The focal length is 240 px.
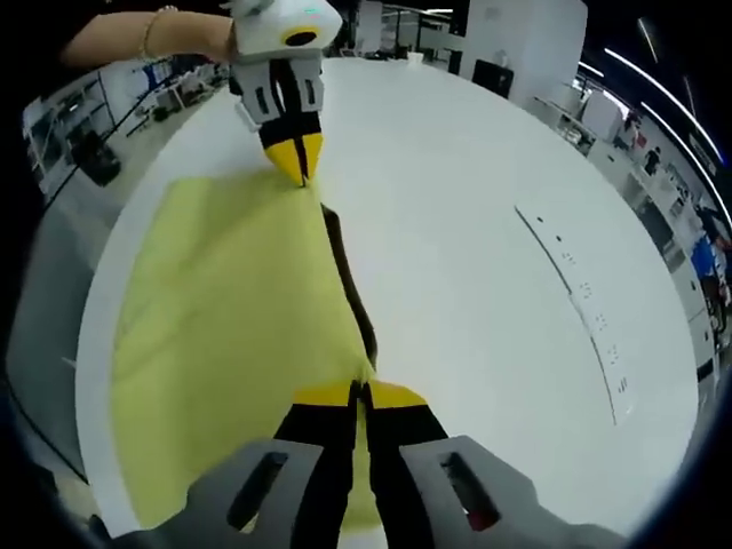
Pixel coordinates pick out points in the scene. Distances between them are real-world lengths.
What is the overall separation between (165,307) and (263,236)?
0.336 feet

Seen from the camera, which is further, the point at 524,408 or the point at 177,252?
the point at 177,252

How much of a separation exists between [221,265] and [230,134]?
14.16 inches

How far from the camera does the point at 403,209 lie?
235mm

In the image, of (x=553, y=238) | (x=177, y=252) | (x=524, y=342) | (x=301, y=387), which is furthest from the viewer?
(x=553, y=238)

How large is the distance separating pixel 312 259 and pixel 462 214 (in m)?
0.164

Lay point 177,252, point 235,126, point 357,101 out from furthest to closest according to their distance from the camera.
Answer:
point 357,101 > point 235,126 > point 177,252

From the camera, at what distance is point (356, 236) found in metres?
0.214

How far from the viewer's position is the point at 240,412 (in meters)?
0.109

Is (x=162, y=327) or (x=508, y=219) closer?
(x=162, y=327)

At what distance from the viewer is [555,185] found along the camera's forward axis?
30.1 centimetres

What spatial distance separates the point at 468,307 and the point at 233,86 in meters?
0.264

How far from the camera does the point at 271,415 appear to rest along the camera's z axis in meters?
0.111

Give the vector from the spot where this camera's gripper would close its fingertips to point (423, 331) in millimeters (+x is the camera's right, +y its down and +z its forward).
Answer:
(33, -15, 39)

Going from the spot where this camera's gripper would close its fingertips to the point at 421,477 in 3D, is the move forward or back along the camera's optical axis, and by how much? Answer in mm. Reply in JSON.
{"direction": "back", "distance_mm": 83}

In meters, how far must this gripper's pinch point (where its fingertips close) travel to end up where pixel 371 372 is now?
0.007

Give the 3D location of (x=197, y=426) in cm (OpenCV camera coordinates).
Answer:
(-9.9, 9.1, 10.0)

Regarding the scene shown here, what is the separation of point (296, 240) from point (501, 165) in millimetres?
336

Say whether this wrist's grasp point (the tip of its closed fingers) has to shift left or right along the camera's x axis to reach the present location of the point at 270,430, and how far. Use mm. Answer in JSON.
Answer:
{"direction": "left", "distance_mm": 61}

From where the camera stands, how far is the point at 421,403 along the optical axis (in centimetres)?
8.5

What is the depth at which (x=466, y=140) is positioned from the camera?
35.1 centimetres

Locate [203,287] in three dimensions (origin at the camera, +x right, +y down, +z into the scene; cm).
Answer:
(-11.8, 0.9, 15.3)

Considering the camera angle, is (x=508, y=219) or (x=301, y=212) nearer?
(x=301, y=212)

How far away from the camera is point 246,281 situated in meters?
0.157

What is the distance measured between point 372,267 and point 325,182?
0.127 metres

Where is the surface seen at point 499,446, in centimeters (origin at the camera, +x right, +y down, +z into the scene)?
(9.5, 11.9, 11.6)

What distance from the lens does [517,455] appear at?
0.109m
